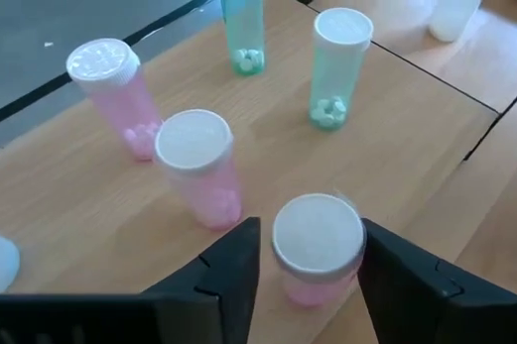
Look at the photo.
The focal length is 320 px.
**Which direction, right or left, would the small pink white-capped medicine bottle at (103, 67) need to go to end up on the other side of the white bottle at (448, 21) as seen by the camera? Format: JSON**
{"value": "right"}

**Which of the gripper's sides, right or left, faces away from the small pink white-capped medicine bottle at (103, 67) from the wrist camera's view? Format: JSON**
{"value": "right"}

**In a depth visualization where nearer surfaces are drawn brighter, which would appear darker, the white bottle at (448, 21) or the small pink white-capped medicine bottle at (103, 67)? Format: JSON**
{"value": "the white bottle"}

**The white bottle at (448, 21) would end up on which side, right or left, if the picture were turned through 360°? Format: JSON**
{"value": "right"}

